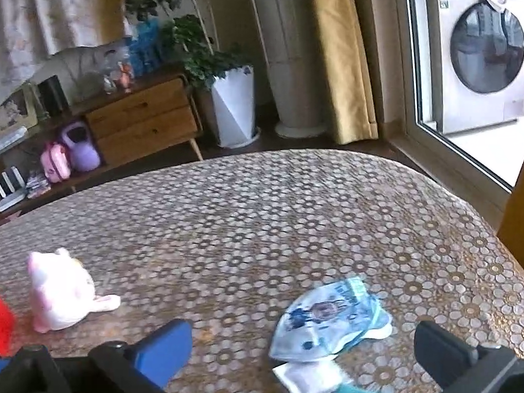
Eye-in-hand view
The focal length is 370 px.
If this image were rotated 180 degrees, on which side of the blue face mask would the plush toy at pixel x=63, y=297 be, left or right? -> Right.
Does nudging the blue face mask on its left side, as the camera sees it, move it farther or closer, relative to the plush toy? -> Farther.
